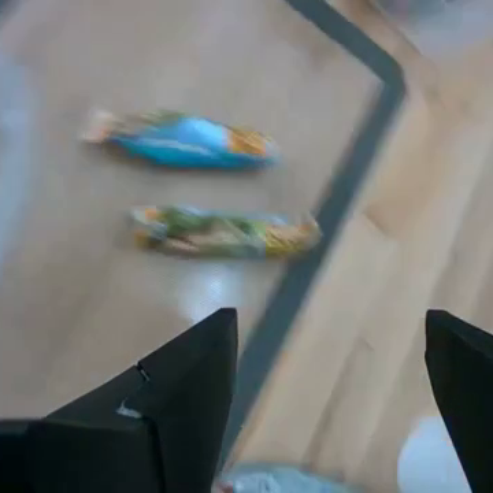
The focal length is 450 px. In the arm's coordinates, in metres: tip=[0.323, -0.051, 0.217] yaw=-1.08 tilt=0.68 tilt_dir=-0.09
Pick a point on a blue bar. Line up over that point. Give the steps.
Blue bar: at (178, 140)
Going straight down, the gripper lands at: (180, 335)
Offset right in the image ≈ -0.014 m
Offset up in the image ≈ 0.125 m
Image right, in the arm's axes = (cos(yaw), sin(yaw)) = (cos(-1.08), sin(-1.08)) = (0.471, -0.882)
Image up, in the arm's axes = (-sin(yaw), cos(yaw)) = (0.882, 0.471)
Move = offset right × image right + offset up × image up = -0.014 × (0.471, -0.882) + 0.125 × (0.882, 0.471) = (0.104, 0.071) m
Target = tip + move = (0.323, -0.051) + (0.104, 0.071) = (0.427, 0.020) m
Length of the move = √(0.104² + 0.071²) = 0.126 m
Lined up to begin with (within 0.02 m)? 0.126 ≥ 0.02, so no
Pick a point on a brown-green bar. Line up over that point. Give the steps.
Brown-green bar: at (222, 232)
Going straight down, the gripper lands at: (180, 335)
Offset right in the image ≈ 0.019 m
Offset up in the image ≈ 0.068 m
Image right, in the arm's axes = (cos(yaw), sin(yaw)) = (cos(-1.08), sin(-1.08)) = (0.471, -0.882)
Image up, in the arm's axes = (-sin(yaw), cos(yaw)) = (0.882, 0.471)
Move = offset right × image right + offset up × image up = 0.019 × (0.471, -0.882) + 0.068 × (0.882, 0.471) = (0.069, 0.015) m
Target = tip + move = (0.323, -0.051) + (0.069, 0.015) = (0.392, -0.036) m
Length of the move = √(0.069² + 0.015²) = 0.071 m
Lined up to begin with (within 0.02 m)? 0.071 ≥ 0.02, so no
